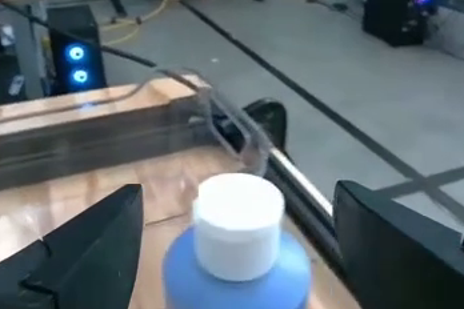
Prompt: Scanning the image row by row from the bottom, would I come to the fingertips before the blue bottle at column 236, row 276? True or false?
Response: False

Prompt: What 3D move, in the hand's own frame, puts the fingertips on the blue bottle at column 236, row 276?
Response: Left by 0.2 centimetres, down by 3.1 centimetres and forward by 1.2 centimetres

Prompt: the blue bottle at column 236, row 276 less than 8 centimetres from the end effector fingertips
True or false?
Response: True

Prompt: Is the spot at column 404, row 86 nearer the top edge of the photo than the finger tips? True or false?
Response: True

